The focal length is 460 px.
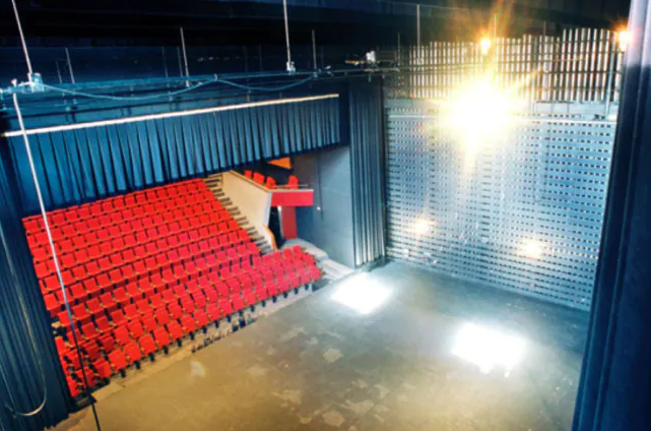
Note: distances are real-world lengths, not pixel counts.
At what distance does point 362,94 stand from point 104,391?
29.6 feet

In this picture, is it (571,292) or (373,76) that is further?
(373,76)

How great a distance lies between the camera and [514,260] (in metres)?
11.1

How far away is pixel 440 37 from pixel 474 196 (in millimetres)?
3854

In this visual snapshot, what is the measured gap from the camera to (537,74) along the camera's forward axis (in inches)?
389

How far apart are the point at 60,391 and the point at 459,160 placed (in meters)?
9.78

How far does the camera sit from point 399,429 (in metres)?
7.34

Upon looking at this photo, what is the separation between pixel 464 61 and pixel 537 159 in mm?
2933

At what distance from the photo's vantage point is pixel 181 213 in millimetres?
14365

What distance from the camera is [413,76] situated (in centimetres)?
1185

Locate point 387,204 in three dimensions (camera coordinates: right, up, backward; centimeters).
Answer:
(179, 31, -1330)

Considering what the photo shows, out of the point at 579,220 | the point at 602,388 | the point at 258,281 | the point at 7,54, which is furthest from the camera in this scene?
the point at 258,281

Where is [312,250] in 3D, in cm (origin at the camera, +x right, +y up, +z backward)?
(-42, -113, -1475)

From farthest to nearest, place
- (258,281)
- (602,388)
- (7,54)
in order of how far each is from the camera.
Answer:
1. (258,281)
2. (7,54)
3. (602,388)

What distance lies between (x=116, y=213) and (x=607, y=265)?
14099mm

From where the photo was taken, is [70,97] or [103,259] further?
[103,259]

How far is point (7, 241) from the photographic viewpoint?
7.31 m

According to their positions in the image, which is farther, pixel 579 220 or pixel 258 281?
pixel 258 281

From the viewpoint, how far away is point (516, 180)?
10.6 meters

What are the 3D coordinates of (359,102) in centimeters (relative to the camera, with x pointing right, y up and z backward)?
(88, 297, -1210)

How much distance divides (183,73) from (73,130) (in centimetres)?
248

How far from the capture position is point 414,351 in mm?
9283

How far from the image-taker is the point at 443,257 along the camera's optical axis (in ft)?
40.8
